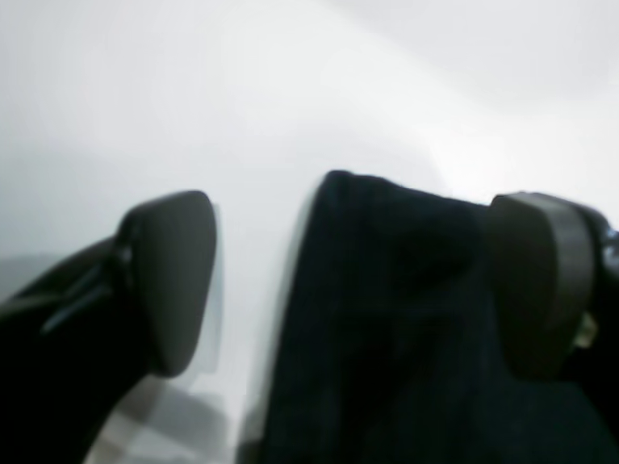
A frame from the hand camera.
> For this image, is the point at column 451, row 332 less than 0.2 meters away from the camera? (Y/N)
Y
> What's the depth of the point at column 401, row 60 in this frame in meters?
0.137
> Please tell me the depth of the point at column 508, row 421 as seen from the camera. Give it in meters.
0.129
